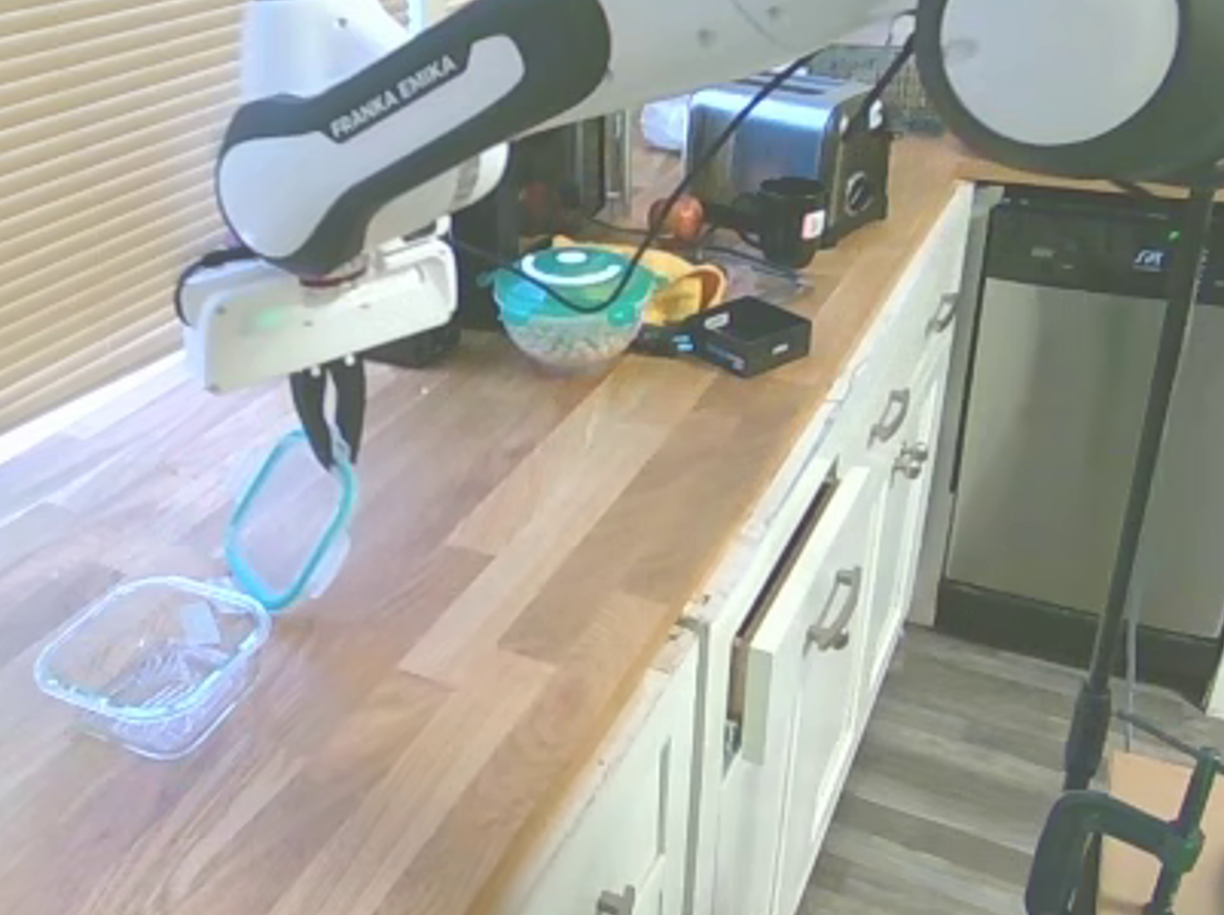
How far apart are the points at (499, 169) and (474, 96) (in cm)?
16.8
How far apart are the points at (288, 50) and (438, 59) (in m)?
0.190
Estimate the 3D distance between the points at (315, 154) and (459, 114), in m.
0.089
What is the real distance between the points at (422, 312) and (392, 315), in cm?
2.6
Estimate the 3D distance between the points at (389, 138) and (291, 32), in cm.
16.5
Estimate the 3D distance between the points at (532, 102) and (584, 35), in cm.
3.6
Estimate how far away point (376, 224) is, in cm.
63.2
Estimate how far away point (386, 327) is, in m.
0.853
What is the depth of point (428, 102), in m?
0.551
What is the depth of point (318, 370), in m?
0.846
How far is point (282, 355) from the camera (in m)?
0.813
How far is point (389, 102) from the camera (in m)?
0.562
